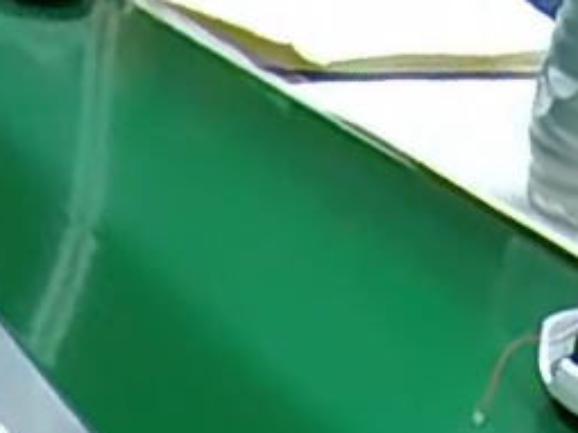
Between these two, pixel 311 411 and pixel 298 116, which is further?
pixel 311 411

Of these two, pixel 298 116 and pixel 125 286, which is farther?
pixel 125 286

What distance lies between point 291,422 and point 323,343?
0.110 metres

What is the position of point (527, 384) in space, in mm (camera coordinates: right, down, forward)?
(126, 89, 742)

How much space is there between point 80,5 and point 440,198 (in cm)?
46.0

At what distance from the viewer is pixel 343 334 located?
1.475m

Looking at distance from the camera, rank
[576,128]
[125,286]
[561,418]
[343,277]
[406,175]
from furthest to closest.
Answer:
[125,286] → [343,277] → [406,175] → [576,128] → [561,418]

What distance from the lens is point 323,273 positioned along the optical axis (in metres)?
1.464

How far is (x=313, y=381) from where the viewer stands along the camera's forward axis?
4.978ft

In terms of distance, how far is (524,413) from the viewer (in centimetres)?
74.9

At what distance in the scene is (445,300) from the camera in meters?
1.363

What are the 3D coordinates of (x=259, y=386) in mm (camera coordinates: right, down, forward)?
(-33, 191, 1552)

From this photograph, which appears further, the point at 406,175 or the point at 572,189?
the point at 406,175

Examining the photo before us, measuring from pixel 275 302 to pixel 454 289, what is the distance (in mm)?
249

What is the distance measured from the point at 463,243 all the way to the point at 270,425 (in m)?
0.367

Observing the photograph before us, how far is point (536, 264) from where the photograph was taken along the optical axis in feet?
3.387

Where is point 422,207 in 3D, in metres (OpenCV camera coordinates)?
(0.127, -0.009, 1.320)

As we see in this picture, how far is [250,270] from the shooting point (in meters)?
1.559

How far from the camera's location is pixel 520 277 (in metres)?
1.037

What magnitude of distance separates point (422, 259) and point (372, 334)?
127mm

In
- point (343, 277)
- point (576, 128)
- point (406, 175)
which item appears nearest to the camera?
point (576, 128)

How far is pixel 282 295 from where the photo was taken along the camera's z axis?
1.522 metres

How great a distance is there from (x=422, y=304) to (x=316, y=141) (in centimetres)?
20.9
